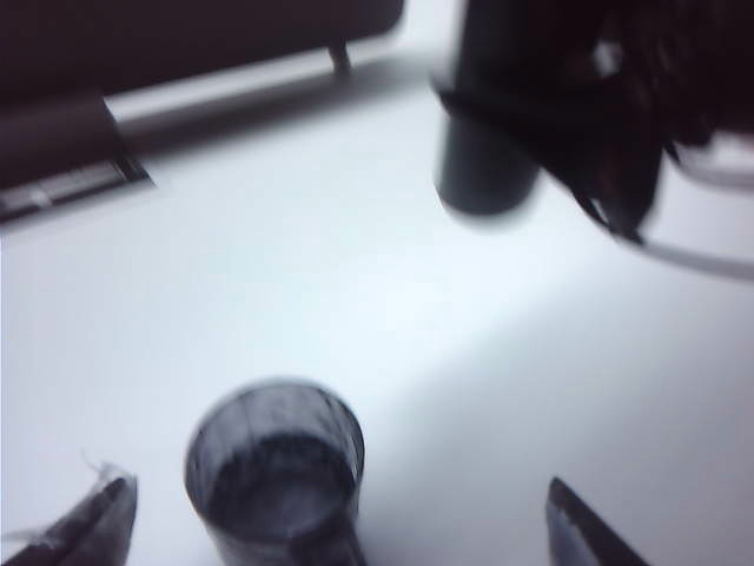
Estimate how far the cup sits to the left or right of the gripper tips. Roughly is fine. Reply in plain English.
For the cup: 0.06 meters left.
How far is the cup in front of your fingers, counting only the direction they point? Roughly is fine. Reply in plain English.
Still 0.15 meters.
